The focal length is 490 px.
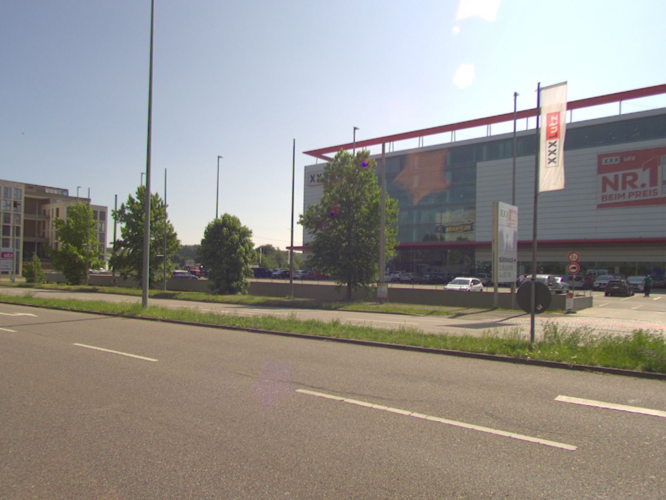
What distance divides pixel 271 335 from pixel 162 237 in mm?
42103

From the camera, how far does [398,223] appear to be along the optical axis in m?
33.6

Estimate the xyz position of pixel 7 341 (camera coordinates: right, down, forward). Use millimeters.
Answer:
(-7026, 1912, 9974)

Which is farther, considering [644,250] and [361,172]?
[644,250]

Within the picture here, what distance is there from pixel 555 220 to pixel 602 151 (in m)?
11.7

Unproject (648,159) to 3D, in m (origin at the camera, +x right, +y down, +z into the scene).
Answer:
(44.68, -12.46, 74.40)

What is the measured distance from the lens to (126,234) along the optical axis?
46450 millimetres

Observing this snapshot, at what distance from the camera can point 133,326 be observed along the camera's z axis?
12.7 m

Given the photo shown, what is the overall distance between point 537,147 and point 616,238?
59402 millimetres

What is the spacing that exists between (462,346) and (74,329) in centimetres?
951

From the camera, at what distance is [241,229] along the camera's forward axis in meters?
42.1

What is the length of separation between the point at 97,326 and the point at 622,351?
38.8 ft

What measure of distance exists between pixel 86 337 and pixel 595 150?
273 ft

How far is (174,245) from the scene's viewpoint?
49.3 metres

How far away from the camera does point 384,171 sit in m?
30.4

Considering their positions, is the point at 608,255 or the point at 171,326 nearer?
the point at 171,326

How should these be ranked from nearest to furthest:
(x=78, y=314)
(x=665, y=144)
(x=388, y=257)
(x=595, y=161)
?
1. (x=78, y=314)
2. (x=388, y=257)
3. (x=665, y=144)
4. (x=595, y=161)

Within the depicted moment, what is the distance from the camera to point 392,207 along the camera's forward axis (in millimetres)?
33350

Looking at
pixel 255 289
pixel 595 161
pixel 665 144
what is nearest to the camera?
pixel 255 289

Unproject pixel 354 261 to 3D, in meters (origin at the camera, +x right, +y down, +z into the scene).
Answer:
(1.30, 0.72, 31.43)

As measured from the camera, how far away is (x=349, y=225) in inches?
1297

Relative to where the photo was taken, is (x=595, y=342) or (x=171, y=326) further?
(x=171, y=326)

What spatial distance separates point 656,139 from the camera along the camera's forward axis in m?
74.1
